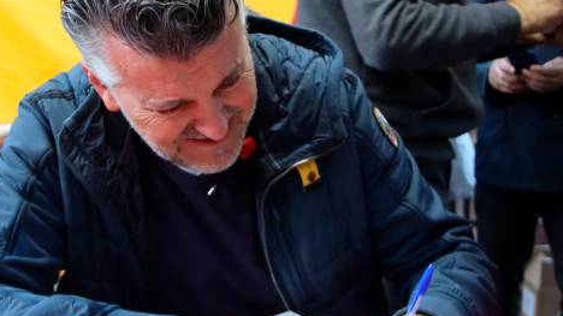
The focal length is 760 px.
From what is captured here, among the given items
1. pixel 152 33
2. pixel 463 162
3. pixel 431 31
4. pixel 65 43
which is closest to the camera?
pixel 152 33

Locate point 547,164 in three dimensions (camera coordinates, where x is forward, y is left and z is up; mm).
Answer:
(2225, -768, -17)

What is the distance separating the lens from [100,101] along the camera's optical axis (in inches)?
43.3

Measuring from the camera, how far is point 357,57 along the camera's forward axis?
170cm

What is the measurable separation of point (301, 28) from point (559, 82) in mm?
1111

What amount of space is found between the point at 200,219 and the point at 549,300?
94.2 inches

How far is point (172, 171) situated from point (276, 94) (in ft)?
0.65

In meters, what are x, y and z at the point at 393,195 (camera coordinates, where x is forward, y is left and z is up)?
(1.21, -0.18, -0.06)

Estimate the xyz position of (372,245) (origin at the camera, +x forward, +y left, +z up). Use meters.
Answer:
(1.23, -0.15, -0.14)

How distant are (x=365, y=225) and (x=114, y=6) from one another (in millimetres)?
524

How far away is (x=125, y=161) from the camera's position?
112 cm

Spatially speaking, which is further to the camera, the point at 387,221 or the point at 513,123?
the point at 513,123

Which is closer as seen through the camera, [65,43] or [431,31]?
[431,31]

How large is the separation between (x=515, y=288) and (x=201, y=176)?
1646 mm

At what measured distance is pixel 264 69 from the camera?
119 cm

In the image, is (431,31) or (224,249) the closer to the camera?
(224,249)

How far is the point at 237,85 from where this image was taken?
1043mm

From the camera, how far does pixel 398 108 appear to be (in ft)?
5.58

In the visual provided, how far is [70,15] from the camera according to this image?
0.99 m

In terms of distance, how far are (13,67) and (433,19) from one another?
3269mm

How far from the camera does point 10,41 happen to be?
422 cm

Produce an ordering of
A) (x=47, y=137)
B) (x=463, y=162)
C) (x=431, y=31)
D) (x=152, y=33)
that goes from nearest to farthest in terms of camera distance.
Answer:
1. (x=152, y=33)
2. (x=47, y=137)
3. (x=431, y=31)
4. (x=463, y=162)

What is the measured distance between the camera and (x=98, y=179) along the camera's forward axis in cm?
110
